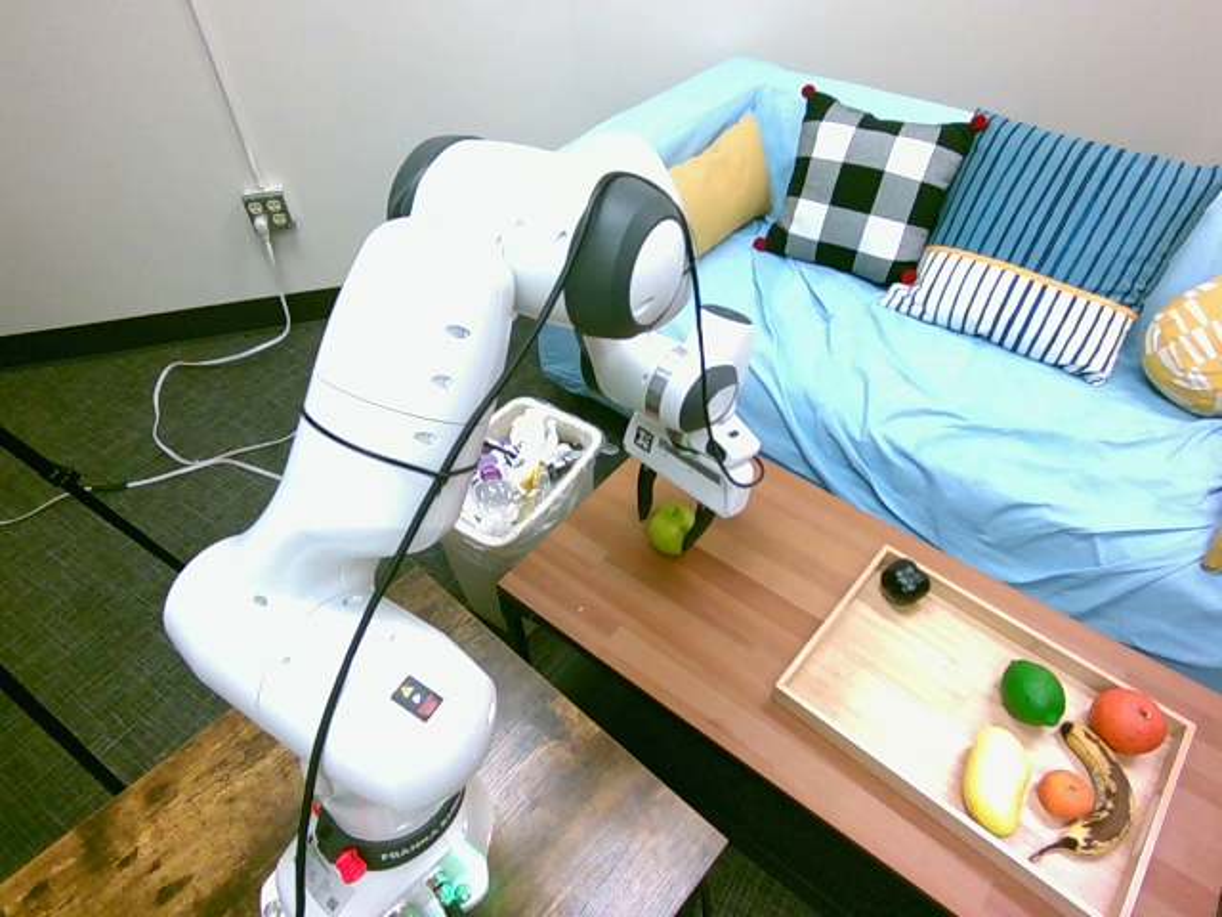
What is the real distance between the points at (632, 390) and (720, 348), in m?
0.115
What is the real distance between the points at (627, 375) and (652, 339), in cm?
5.3
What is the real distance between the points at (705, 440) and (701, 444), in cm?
0.8
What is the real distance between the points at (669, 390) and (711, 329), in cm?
9.9
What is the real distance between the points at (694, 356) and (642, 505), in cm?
31.5
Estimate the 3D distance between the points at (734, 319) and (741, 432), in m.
0.158
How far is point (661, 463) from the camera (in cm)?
105.6
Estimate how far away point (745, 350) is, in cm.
92.7
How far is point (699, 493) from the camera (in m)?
1.019
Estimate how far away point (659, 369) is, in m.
0.866
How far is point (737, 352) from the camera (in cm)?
91.5
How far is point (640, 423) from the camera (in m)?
1.066
